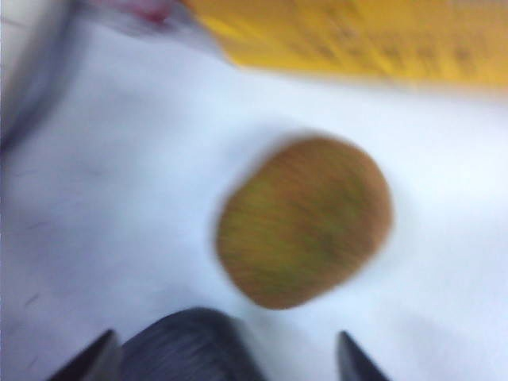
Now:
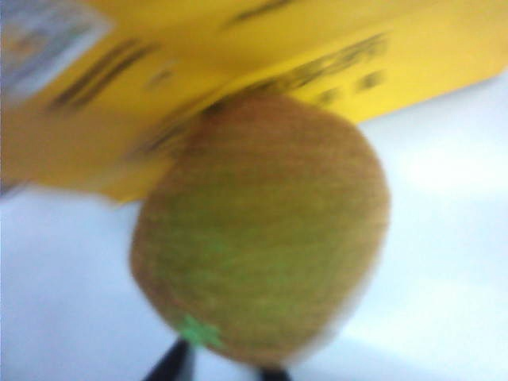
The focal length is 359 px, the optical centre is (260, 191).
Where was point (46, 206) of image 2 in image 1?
[184, 43]
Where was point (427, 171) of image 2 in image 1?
out of view
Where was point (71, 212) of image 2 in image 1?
[207, 50]
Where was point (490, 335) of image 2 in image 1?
out of view
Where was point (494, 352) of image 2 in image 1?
out of view
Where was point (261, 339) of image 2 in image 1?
moved
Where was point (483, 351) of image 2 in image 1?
out of view
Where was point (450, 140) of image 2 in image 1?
out of view
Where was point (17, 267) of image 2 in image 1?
[154, 89]
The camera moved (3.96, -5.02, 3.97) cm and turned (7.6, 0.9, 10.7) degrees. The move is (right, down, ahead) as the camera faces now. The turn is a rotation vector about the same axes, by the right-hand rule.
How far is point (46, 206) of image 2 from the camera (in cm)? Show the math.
In image 1: (184, 43)
Lens distortion: small
With the camera's turn undone = (184, 43) rotated by (-7.6, -0.9, -10.7) degrees = (160, 112)
Disparity in x = 160 - 46 = 114 px
Pixels from centre = 160 - 260 = -100 px
Depth = (focal length × move right - pixels from centre × move ahead) / disparity = (359 × 3.96 - (-100) × 3.97) / 114 = (1421.64 - (-397)) / 114 = 1818.64 / 114 = 16.0 cm
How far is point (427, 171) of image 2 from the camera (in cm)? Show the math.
In image 1: out of view, so can't triangulate
Estimated depth ≈ 12.0 cm
